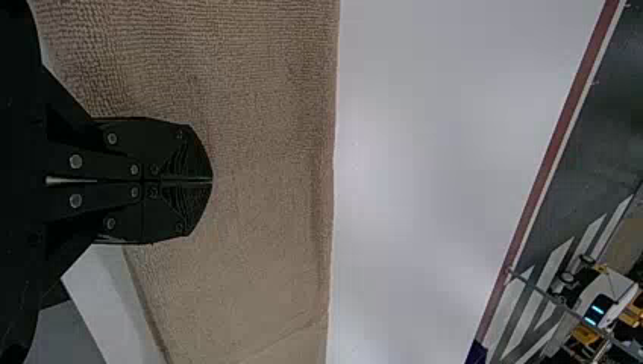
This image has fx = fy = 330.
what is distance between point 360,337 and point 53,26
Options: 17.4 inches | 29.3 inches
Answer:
17.4 inches
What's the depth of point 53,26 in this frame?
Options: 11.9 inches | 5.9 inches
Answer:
5.9 inches
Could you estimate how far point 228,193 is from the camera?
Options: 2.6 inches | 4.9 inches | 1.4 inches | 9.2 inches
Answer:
9.2 inches
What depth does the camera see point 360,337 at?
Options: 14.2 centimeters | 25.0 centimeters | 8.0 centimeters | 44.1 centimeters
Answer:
44.1 centimeters
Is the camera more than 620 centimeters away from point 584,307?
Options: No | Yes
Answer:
No
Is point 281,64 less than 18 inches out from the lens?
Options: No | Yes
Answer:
Yes
